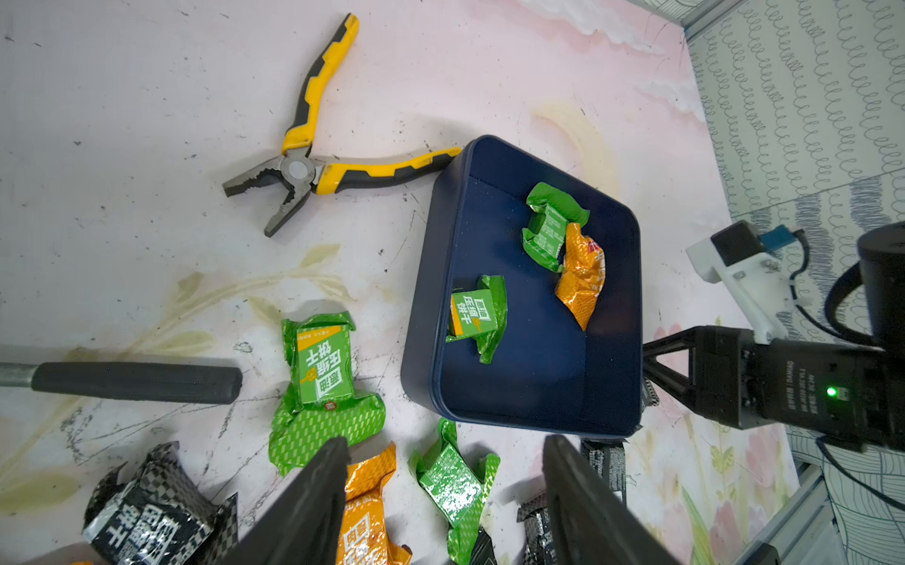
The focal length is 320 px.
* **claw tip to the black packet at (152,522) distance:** 15.8 centimetres.
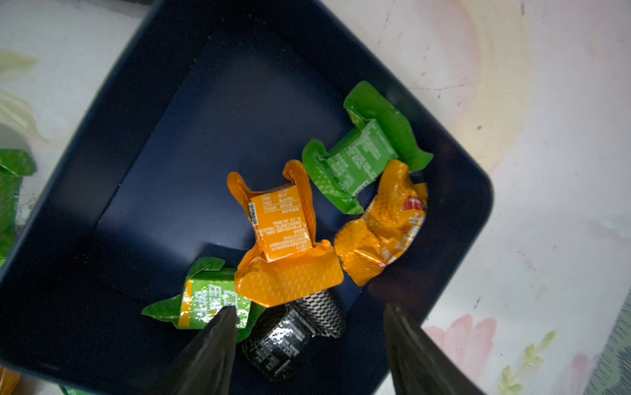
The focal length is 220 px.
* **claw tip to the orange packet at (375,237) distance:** 7.7 centimetres.
